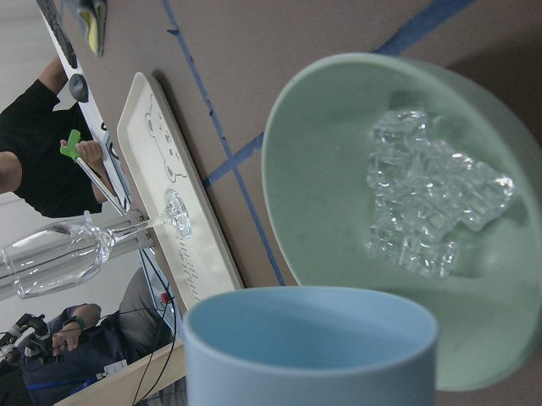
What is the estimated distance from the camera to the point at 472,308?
0.174 meters

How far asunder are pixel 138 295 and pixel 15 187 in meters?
0.626

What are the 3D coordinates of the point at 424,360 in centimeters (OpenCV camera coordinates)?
(5.0, 5.1, 12.8)

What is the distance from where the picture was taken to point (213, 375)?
113 millimetres

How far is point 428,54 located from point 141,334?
1.561 m

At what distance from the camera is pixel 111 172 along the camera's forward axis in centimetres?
124.2

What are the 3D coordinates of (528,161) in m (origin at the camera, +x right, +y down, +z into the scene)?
(0.079, -0.014, 0.120)

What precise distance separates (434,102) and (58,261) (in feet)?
1.351

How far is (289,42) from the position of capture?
242mm

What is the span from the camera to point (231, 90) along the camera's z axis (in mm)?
315

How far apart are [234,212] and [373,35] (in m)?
0.233

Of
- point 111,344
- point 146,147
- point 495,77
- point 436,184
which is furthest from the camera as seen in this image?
point 111,344

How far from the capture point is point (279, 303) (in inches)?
6.87

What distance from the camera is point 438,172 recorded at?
0.589ft

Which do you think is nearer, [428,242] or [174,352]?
[428,242]

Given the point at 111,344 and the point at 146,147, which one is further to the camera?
the point at 111,344

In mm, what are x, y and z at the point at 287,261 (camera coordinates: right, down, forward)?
(9, 31, 216)

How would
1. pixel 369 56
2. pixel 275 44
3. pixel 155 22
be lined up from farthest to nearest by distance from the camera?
pixel 155 22 > pixel 275 44 > pixel 369 56

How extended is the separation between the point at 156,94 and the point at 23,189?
1.360 meters

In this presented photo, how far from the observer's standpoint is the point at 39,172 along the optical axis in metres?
1.483

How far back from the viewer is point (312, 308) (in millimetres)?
174

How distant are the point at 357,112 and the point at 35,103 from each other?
1633 millimetres

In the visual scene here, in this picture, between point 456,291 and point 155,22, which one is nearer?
point 456,291
